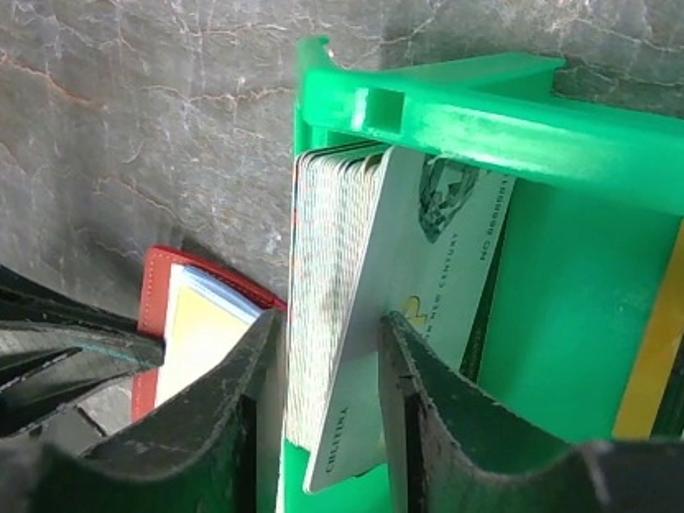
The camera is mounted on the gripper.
Q1. The point at (589, 45) is how far from the camera? A rough figure will do.
A1. 16 cm

Q2. Can you measure the point at (589, 45) to the point at (254, 438)? A rough figure will do.
A2. 13 cm

Q3. Which is at less depth: the point at (254, 438) or the point at (683, 219)?
A3. The point at (254, 438)

Q4. What's the range from the camera to the point at (344, 503)? A rough figure will do.
A4. 17 cm

Q5. The point at (237, 451): less than 20 cm from camera? Answer yes or no.
A5. Yes

Q6. Quick sanity check: the point at (25, 91) more than 24 cm out from the camera? Answer yes or no.
A6. Yes

Q7. Find the distance between the point at (25, 91) and the point at (464, 12). A rough figure will do.
A7. 23 cm

Q8. Is the point at (464, 12) less than 30 cm out from the lens? Answer yes or no.
A8. Yes

